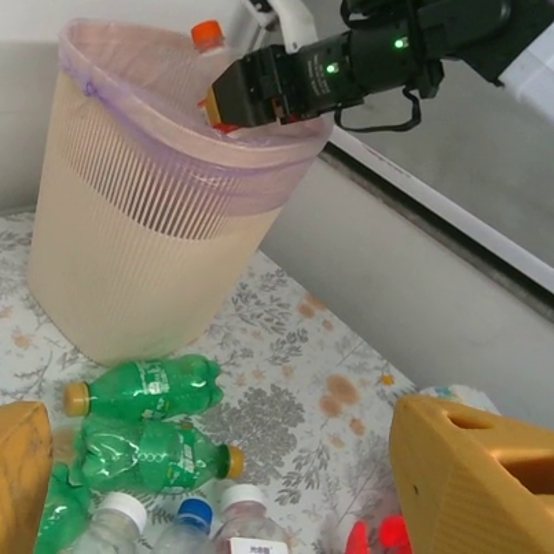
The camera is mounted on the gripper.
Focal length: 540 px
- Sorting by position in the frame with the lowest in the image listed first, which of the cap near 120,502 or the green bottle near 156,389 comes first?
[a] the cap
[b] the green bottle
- [a] the cap
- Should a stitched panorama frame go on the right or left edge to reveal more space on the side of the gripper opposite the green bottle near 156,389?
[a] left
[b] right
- [b] right
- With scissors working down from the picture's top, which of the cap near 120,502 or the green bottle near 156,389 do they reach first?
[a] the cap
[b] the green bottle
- [b] the green bottle
